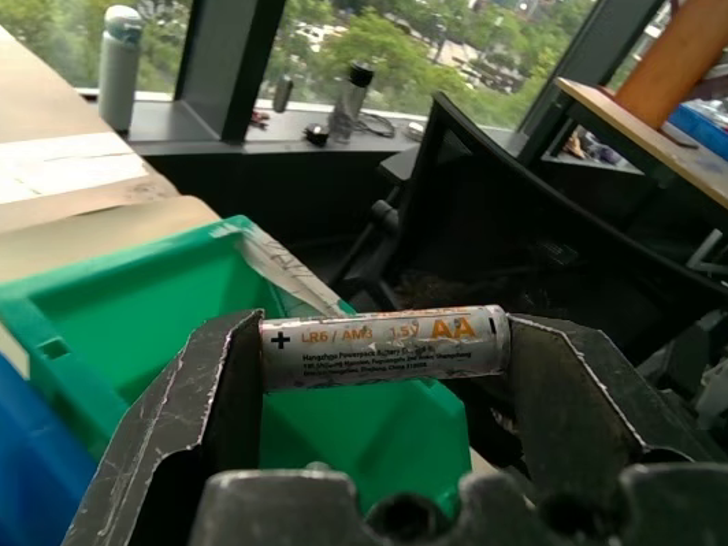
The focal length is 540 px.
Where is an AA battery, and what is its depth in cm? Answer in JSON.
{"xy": [386, 348], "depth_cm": 10.1}
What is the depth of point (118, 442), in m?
0.06
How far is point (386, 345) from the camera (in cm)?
10.1
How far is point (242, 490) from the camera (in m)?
0.06
